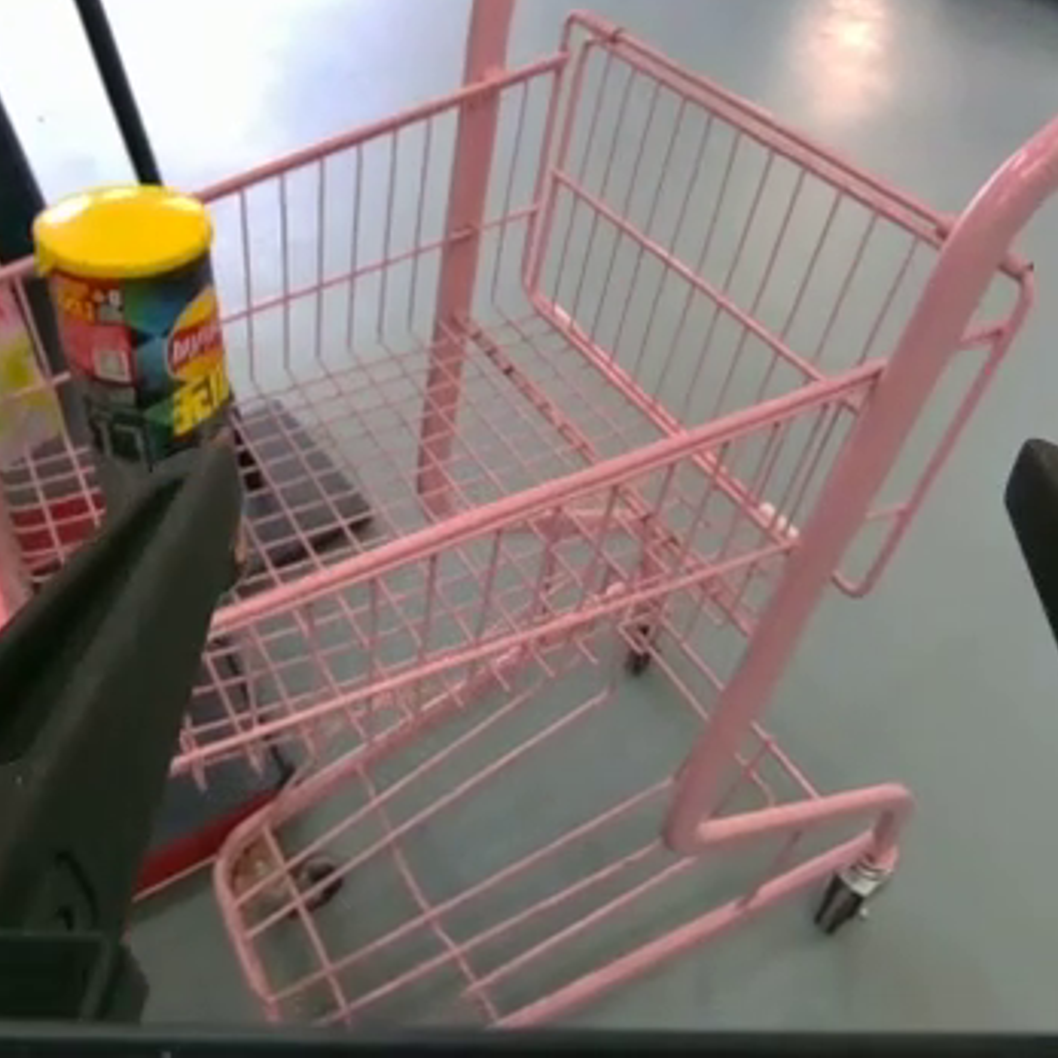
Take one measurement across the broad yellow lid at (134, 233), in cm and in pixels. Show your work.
True size ≈ 6.8 cm
Edge pixels: (35, 233), (211, 233)
Size in pixels = 211 - 35 = 176 px
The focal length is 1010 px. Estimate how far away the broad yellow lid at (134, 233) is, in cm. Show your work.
Depth = focal length · true size / size in pixels = 1010 · 6.8 / 176 = 39.0 cm
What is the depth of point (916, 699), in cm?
119.8
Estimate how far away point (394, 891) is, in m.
1.00
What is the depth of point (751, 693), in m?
0.58
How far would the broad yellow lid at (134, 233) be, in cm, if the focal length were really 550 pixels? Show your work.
Depth = focal length · true size / size in pixels = 550 · 6.8 / 176 = 21.2 cm
